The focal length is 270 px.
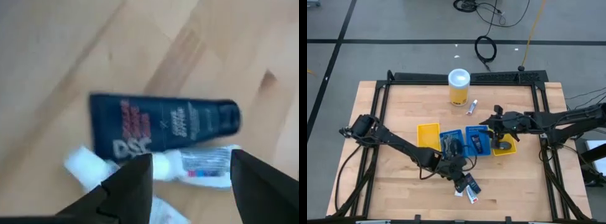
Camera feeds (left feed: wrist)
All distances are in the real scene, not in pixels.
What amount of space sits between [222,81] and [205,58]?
0.025m

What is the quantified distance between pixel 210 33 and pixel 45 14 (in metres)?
0.128

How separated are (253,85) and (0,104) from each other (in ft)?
0.653

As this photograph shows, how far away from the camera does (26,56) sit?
159 mm

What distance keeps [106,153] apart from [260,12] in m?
0.203

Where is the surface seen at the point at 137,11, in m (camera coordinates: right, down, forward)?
(-0.008, -0.072, 0.196)

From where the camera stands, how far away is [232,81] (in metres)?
0.231

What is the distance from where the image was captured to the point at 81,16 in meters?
0.176

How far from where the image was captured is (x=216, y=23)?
9.08 inches

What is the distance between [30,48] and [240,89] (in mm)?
167

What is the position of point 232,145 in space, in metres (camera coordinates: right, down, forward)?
(0.068, 0.027, 0.218)

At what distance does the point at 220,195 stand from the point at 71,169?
0.399 feet

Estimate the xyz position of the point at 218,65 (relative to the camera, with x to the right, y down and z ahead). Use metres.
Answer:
(0.059, -0.040, 0.226)

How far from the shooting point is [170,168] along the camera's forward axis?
0.564 ft

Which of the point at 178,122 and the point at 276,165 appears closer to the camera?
the point at 178,122

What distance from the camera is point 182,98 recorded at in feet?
0.611

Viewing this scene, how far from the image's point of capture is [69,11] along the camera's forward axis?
6.83 inches

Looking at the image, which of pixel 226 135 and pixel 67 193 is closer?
pixel 67 193

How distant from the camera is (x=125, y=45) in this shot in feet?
0.620

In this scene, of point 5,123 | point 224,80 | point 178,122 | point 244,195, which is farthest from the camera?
point 224,80

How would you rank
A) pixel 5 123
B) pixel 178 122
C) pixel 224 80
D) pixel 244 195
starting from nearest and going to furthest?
pixel 244 195, pixel 5 123, pixel 178 122, pixel 224 80

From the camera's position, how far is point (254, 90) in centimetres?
24.4
